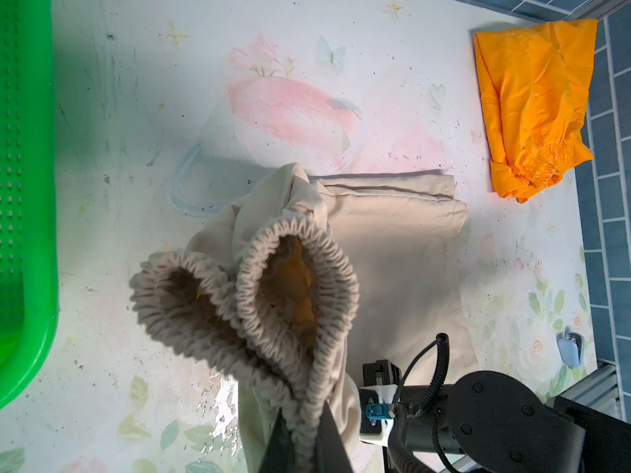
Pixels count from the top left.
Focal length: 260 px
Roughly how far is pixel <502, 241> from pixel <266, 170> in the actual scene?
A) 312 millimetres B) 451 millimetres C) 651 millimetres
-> B
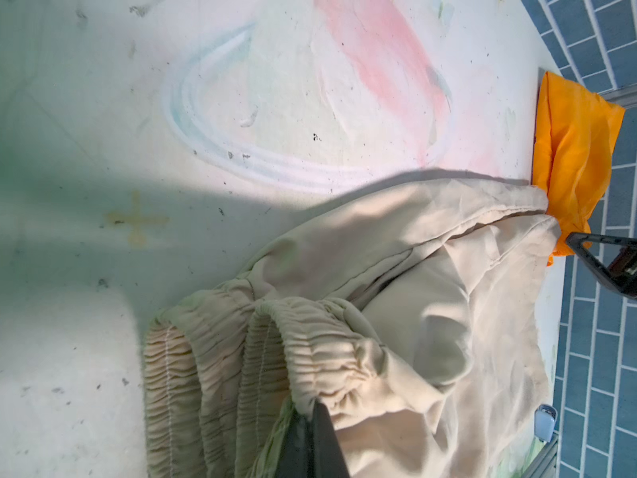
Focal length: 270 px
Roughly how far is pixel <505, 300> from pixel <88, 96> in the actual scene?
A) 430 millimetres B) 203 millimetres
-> A
